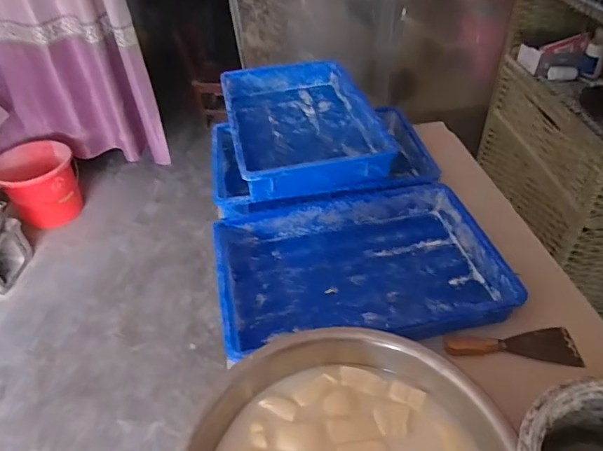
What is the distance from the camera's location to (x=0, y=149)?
7.189ft

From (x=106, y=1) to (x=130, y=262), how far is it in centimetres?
102.9

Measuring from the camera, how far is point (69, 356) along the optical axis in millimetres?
1688

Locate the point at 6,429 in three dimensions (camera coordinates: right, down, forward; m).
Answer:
(-0.934, 0.648, 1.479)

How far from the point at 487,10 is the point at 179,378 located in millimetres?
1684

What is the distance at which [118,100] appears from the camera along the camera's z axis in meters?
2.134

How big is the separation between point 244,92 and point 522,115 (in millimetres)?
874

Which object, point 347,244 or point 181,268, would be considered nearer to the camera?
point 347,244

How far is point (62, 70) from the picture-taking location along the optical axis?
206.0cm

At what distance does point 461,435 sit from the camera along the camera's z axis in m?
0.569

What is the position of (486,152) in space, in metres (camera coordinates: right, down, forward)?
(0.667, -0.265, 1.686)

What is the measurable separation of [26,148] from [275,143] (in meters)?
1.578

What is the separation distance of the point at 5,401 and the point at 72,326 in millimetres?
318

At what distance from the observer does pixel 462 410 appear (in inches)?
23.36

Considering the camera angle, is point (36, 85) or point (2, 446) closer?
point (2, 446)

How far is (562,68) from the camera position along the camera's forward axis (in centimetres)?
136.4

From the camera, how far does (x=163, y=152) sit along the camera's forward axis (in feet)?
7.511

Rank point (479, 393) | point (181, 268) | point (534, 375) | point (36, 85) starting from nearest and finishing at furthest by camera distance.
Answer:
1. point (479, 393)
2. point (534, 375)
3. point (181, 268)
4. point (36, 85)

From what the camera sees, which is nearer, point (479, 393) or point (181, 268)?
point (479, 393)

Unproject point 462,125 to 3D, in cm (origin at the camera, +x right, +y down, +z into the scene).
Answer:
(63.4, -39.4, 183.8)

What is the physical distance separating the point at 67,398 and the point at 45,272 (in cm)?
62.3

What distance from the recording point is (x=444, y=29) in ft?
5.926

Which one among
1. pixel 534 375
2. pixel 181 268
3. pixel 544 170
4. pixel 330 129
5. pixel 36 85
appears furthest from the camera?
pixel 36 85
